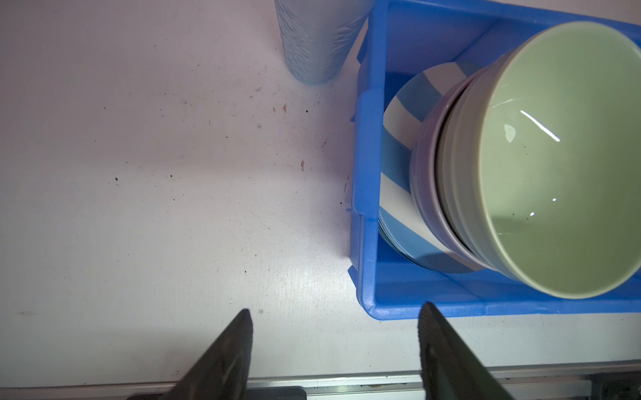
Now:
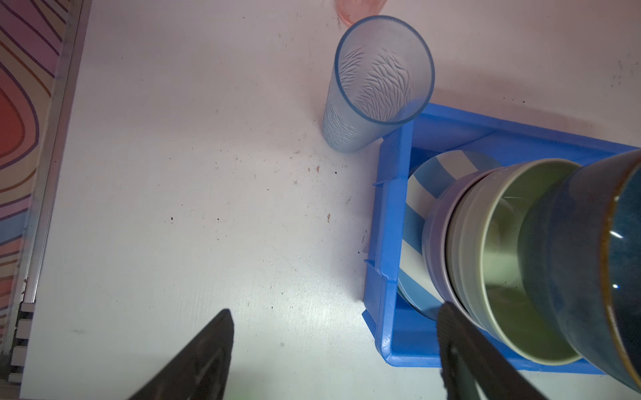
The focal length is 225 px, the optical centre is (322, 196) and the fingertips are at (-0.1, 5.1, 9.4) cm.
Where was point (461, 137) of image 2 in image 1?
[454, 44]
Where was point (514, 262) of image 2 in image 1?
[521, 185]
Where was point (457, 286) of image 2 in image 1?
[454, 222]
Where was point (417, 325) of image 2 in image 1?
[407, 275]
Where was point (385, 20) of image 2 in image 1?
out of view
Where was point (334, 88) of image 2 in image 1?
out of view
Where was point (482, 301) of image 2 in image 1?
[488, 234]
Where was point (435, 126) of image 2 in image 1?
[420, 27]
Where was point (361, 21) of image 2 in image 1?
out of view
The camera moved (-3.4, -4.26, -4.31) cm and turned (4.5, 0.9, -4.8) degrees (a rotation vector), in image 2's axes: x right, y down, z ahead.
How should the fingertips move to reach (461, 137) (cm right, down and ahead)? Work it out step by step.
In image 1: (454, 44)
Lens distortion: small
With the camera's turn undone = (454, 44) rotated by (-4.5, -0.9, 4.8) degrees = (454, 80)
Parallax in y = 80 - 137 = -57 px
Pixels from centre = 80 - 196 = -116 px
Depth = (focal length × move down - pixels from centre × move ahead) / parallax = (225 × (-4.26) - (-116) × (-4.31)) / (-57) = (-958.5 - 499.96) / (-57) = -1458.46 / (-57) = 25.6 cm
Right of the camera ≈ 15.9 cm
Down from the camera ≈ -6.3 cm
From the fingertips = (right, down, depth) - fingertips = (15.9, -6.3, 25.6) - (-0.1, 5.1, 9.4) = (16.0, -11.4, 16.2) cm
Would closing now pinch that exact spot? no
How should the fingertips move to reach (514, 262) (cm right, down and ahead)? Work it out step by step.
In image 1: (521, 185)
Lens distortion: small, but non-square pixels can throw off triangulation
Depth by eye ≈ 23.2 cm
Right of the camera ≈ 19.9 cm
Down from the camera ≈ 6.5 cm
From the fingertips = (right, down, depth) - fingertips = (19.9, 6.5, 23.2) - (-0.1, 5.1, 9.4) = (20.0, 1.4, 13.8) cm
Would closing now pinch that exact spot? no
